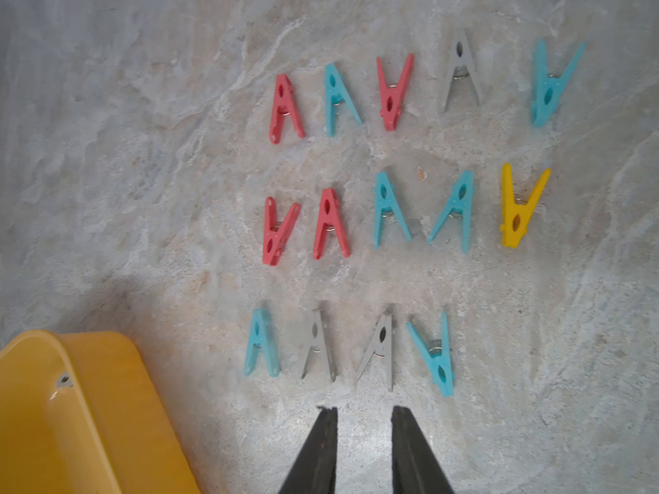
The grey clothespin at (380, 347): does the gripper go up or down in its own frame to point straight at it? The gripper should go down.
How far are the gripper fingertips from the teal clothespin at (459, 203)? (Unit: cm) I estimate 15.5 cm.
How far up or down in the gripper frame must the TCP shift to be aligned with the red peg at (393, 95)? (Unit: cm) Move the gripper 9.9 cm up.
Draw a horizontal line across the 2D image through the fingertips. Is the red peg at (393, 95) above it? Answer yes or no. Yes.
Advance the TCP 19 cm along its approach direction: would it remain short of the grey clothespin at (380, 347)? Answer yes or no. No.
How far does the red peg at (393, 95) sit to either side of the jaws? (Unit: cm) Approximately 2.1 cm right.
